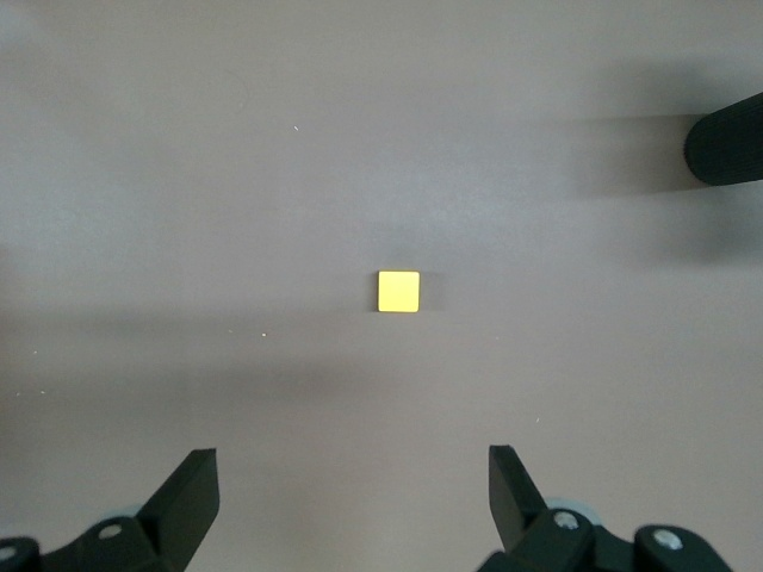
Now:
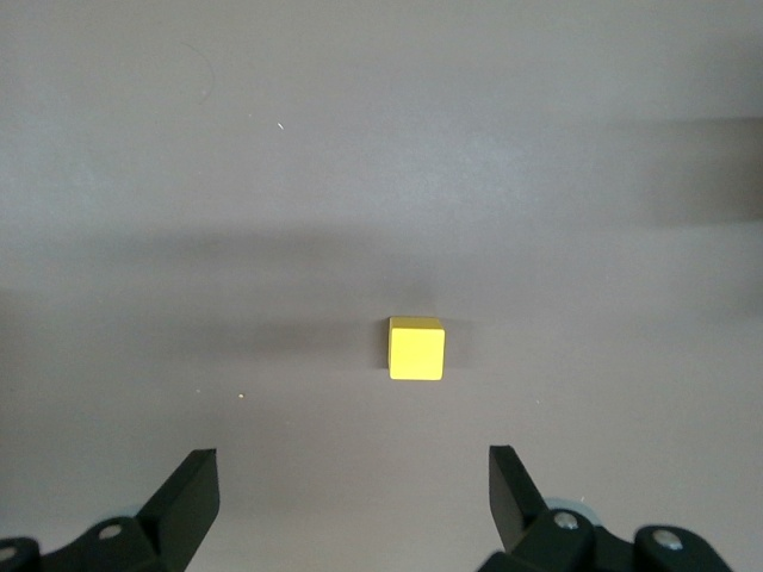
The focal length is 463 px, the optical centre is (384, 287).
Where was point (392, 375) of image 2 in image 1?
[380, 309]
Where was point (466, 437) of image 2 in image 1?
[441, 368]
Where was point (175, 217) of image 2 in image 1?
[217, 196]
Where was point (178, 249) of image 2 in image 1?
[218, 220]
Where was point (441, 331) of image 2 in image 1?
[417, 273]
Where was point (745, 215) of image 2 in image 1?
[646, 188]
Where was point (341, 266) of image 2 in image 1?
[341, 231]
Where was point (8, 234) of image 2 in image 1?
[92, 210]
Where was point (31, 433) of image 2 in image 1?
[98, 367]
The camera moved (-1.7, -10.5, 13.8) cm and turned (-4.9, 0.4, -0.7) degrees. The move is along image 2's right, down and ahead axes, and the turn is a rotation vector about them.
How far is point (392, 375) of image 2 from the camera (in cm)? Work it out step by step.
In image 1: (380, 309)
Lens distortion: small
Without the rotation = (380, 309) rotated by (4.9, -0.4, 0.7) degrees = (377, 269)
Shift in y = 269 − 375 = -106 px
Pixels from centre = 269 − 287 = -18 px
Depth = (focal length × move down − pixels from centre × move ahead) / shift = (463 × (-10.5) − (-18) × 13.8) / (-106) = (-4861.5 − (-248.4)) / (-106) = -4613.1 / (-106) = 43.5 cm
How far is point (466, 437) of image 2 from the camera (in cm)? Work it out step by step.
In image 1: (441, 368)
Lens distortion: small
Without the rotation = (441, 368) rotated by (4.9, -0.4, 0.7) degrees = (436, 328)
Shift in y = 328 − 437 = -109 px
Pixels from centre = 328 − 287 = 41 px
Depth = (focal length × move down − pixels from centre × move ahead) / shift = (463 × (-10.5) − 41 × 13.8) / (-109) = (-4861.5 − 565.8) / (-109) = -5427.3 / (-109) = 49.8 cm
